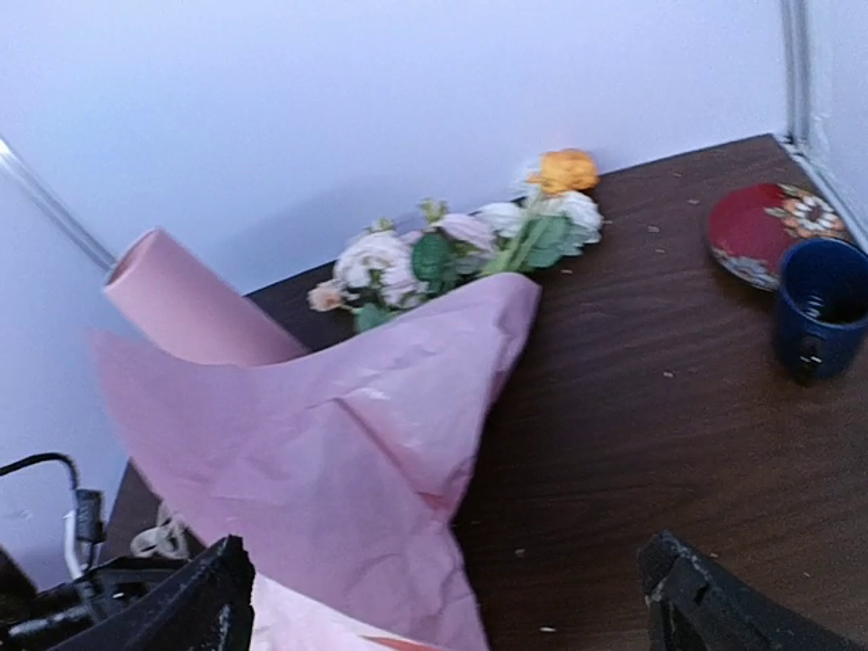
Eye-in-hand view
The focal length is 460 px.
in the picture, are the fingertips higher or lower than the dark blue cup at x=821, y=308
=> lower
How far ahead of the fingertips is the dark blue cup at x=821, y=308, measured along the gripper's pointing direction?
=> 216mm
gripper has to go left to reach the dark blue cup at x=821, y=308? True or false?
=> false
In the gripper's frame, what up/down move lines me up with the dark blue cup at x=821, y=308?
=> 21mm down
